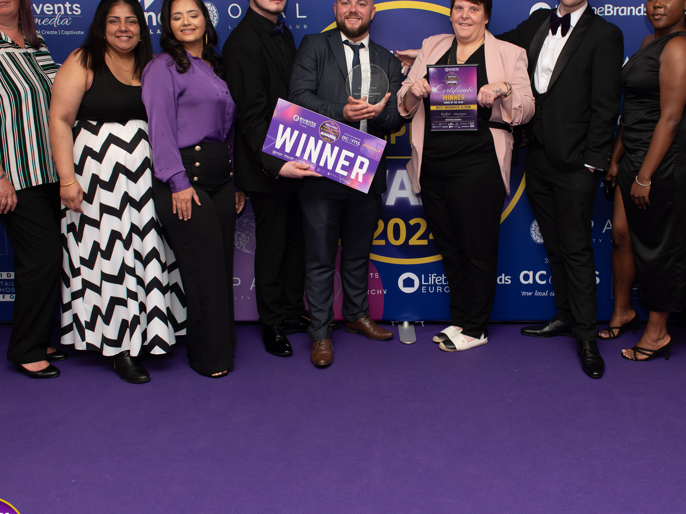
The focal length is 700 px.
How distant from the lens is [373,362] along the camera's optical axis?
402cm

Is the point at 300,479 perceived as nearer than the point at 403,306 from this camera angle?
Yes

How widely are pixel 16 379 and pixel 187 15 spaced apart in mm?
2154

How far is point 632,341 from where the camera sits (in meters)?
4.09

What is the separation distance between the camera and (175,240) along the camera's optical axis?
12.3 feet

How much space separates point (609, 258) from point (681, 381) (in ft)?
3.28

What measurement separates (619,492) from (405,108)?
220 cm

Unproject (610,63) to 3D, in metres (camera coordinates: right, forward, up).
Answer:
(1.38, 3.44, 1.00)

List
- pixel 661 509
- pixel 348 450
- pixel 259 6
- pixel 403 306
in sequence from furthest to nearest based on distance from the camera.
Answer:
pixel 403 306 → pixel 259 6 → pixel 348 450 → pixel 661 509

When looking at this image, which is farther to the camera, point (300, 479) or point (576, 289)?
point (576, 289)

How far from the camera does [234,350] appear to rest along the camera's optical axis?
410cm

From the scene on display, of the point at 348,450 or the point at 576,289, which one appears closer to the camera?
the point at 348,450

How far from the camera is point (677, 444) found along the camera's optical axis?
3.03 metres

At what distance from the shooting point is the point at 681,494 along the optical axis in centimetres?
271

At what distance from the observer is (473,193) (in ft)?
12.5

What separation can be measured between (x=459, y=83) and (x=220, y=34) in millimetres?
1602

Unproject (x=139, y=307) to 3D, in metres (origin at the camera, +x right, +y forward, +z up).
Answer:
(-1.06, 3.90, -0.26)

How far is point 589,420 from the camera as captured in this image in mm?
3282

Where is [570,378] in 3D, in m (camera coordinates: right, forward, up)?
(1.22, 3.69, -0.65)

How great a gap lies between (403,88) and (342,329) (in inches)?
63.5

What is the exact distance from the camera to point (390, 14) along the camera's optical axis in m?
4.19

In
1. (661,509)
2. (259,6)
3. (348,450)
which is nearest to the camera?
(661,509)

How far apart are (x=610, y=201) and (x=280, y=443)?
2434mm
